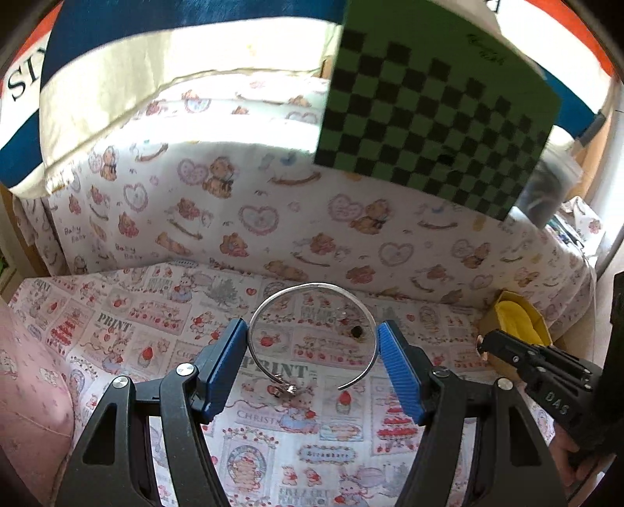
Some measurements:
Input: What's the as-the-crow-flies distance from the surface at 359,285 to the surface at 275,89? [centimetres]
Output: 23.6 centimetres
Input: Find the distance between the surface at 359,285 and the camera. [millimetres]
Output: 254 millimetres
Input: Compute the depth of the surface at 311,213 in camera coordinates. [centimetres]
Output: 19.5 centimetres
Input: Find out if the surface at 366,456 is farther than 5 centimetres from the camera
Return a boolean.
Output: true
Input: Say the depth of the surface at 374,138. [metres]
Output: 0.128 metres
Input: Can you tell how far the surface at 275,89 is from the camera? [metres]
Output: 0.213 metres
